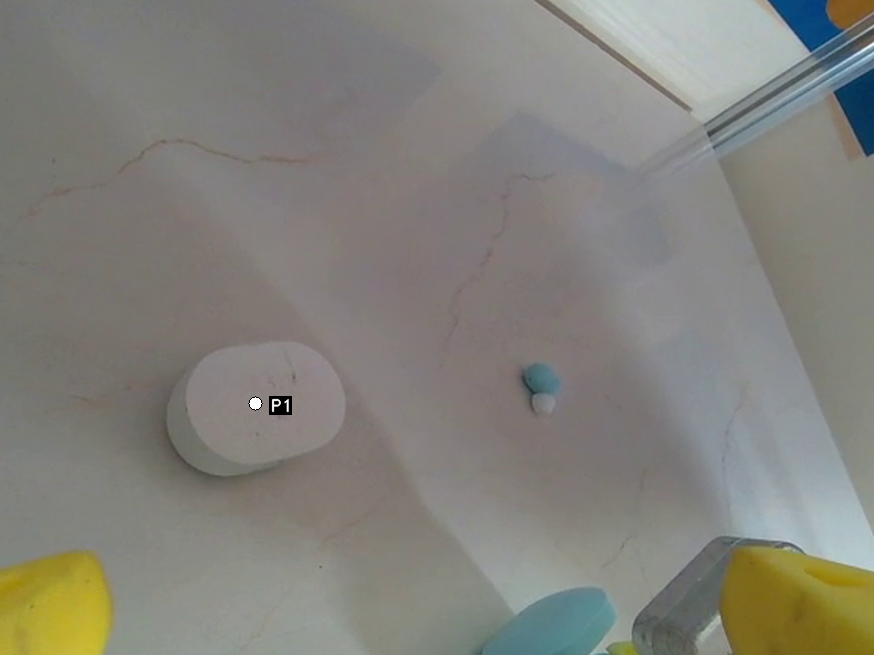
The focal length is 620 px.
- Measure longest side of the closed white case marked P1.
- 0.060 m
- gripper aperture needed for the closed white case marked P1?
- 0.040 m
